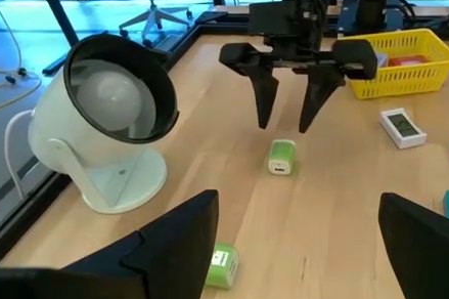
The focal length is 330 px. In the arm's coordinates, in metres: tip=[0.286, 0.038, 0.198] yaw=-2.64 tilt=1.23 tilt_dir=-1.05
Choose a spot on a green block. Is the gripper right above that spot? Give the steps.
Green block: at (224, 265)
Spot straight below the gripper: below the image
Offset right in the image ≈ -0.058 m
Offset up in the image ≈ 0.085 m
Image right, in the arm's axes = (cos(yaw), sin(yaw)) = (cos(-2.64), sin(-2.64)) = (-0.877, -0.481)
Image up, in the arm's axes = (-sin(yaw), cos(yaw)) = (0.481, -0.877)
Move = offset right · image right + offset up · image up = -0.058 · (-0.877, -0.481) + 0.085 · (0.481, -0.877) = (0.092, -0.047) m
Goal = tip + move = (0.286, 0.038) + (0.092, -0.047) = (0.378, -0.009) m
Distance to move = √(0.092² + (-0.047)²) = 0.103 m
Lined up (within 0.02 m)? 0.103 ≥ 0.02, so no
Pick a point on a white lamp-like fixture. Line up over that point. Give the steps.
White lamp-like fixture: at (105, 110)
Spot straight below the gripper: below the image
Offset right in the image ≈ -0.166 m
Offset up in the image ≈ 0.187 m
Image right, in the arm's axes = (cos(yaw), sin(yaw)) = (cos(-2.64), sin(-2.64)) = (-0.877, -0.481)
Image up, in the arm's axes = (-sin(yaw), cos(yaw)) = (0.481, -0.877)
Move = offset right · image right + offset up · image up = -0.166 · (-0.877, -0.481) + 0.187 · (0.481, -0.877) = (0.236, -0.084) m
Goal = tip + move = (0.286, 0.038) + (0.236, -0.084) = (0.522, -0.046) m
Distance to move = √(0.236² + (-0.084)²) = 0.251 m
Lined up before the move (within 0.02 m)? 0.251 ≥ 0.02, so no
